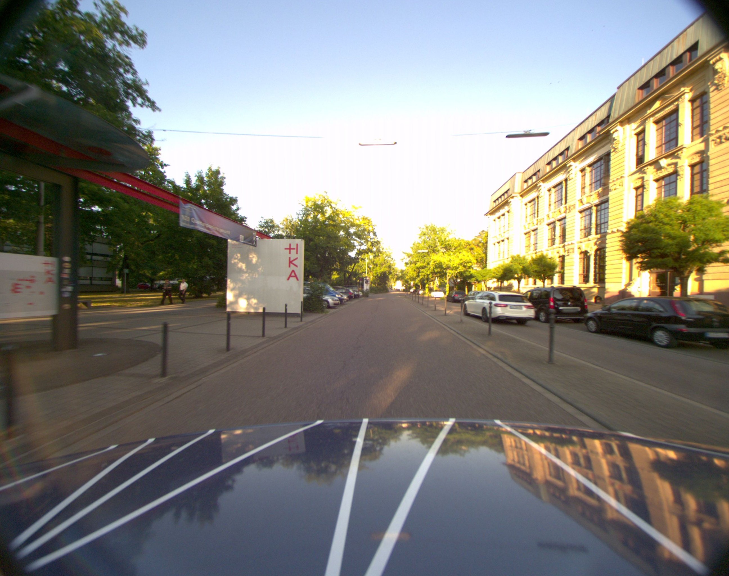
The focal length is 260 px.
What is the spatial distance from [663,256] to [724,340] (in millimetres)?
9744

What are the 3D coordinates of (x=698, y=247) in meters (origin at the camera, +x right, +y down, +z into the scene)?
(15.97, -2.08, 12.28)

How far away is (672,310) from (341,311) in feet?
49.1

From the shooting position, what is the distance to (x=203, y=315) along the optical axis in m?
12.6

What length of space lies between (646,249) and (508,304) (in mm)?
10187

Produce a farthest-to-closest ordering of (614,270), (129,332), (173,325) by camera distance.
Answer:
(614,270) > (173,325) > (129,332)

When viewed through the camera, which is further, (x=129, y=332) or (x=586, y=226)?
(x=586, y=226)

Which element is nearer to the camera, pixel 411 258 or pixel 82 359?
pixel 82 359

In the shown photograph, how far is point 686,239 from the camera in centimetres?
1236

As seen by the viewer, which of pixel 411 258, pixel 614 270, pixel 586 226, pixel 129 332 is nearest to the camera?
pixel 129 332

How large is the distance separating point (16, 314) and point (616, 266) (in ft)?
111

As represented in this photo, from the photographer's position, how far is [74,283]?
5.66 m

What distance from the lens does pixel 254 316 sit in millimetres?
13273

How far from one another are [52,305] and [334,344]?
623 centimetres

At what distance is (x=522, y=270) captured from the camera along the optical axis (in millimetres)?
29509

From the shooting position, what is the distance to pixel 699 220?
12096mm

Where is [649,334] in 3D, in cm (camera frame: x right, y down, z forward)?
(839, 128, 757)

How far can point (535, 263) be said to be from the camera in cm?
2521

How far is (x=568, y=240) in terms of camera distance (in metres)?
29.5

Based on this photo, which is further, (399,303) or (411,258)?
(411,258)

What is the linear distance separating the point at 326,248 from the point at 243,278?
46.6ft

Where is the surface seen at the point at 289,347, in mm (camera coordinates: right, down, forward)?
(-2189, 1630, 7329)

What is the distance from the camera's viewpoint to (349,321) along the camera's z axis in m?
12.8
